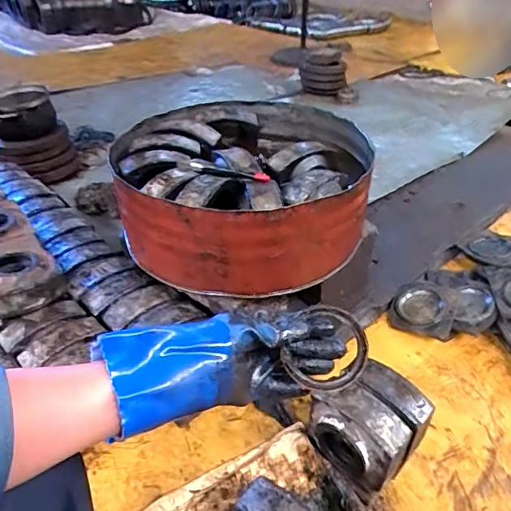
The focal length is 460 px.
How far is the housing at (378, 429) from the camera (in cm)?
75.4
